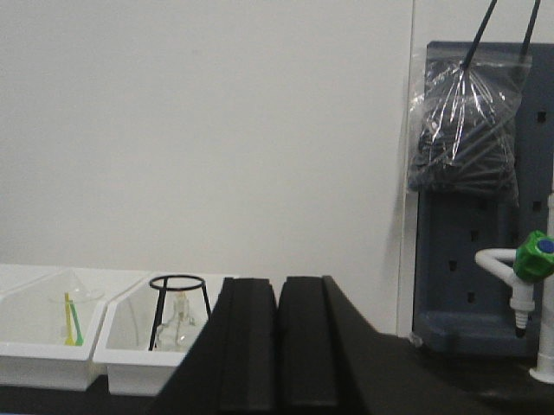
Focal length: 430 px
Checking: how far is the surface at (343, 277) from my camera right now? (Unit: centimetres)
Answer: 79.9 cm
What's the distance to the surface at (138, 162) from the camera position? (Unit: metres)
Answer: 0.809 m
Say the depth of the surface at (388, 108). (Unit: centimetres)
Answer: 78.0 cm
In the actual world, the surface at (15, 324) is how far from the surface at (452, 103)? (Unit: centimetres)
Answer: 74.5 cm
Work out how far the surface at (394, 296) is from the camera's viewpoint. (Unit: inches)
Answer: 31.3 in
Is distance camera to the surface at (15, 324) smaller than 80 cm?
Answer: Yep
